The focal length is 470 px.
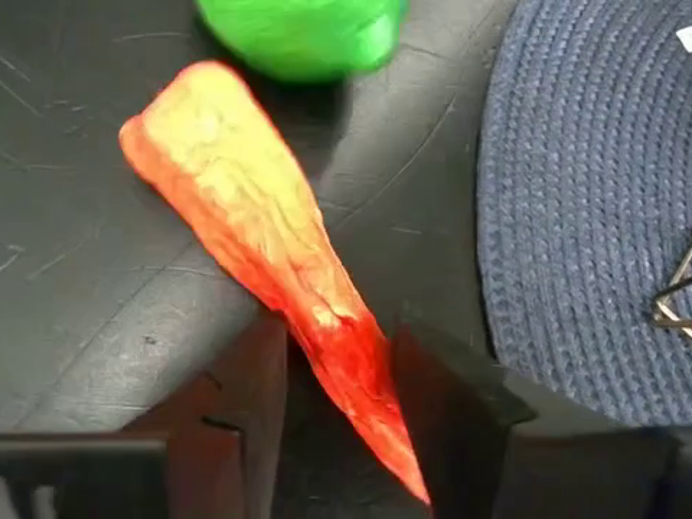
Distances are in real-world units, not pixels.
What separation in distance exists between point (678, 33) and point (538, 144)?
0.07 m

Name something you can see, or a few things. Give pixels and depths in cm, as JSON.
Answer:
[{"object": "lime", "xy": [300, 33], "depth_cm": 9.1}, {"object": "red chili", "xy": [250, 216], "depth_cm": 9.3}]

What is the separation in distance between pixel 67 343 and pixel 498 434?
8.0 cm

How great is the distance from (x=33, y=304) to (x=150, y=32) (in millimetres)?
71

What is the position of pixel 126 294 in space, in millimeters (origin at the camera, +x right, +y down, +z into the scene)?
(-46, 7, 95)

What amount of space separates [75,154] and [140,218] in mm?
21

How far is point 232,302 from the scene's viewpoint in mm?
101

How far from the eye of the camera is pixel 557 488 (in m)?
0.05

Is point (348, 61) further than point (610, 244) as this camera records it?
No

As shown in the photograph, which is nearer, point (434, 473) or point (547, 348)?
point (434, 473)

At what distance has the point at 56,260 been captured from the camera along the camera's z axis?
0.303 feet

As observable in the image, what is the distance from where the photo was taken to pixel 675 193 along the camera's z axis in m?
0.14

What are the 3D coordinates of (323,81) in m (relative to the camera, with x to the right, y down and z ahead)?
(-0.005, -0.042, 0.110)

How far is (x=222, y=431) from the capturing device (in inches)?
2.21

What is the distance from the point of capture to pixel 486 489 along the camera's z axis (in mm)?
66

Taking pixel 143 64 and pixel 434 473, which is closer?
pixel 434 473

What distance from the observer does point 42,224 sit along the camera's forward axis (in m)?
0.09

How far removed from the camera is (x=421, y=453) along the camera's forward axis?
0.09m
